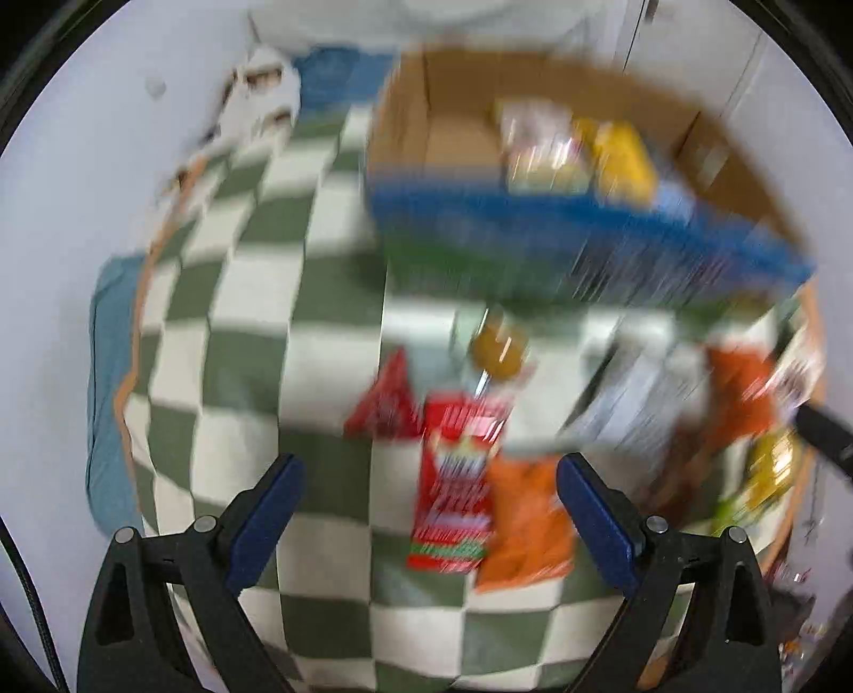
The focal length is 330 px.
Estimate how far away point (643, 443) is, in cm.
16.8
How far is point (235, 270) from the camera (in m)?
0.237
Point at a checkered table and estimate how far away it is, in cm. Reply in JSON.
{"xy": [240, 331], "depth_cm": 22.6}
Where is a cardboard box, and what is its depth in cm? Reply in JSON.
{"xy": [427, 128], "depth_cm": 25.7}
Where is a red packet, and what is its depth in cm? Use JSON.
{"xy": [453, 512], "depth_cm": 19.8}
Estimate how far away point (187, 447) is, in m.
0.208
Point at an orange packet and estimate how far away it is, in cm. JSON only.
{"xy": [528, 528], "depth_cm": 18.7}
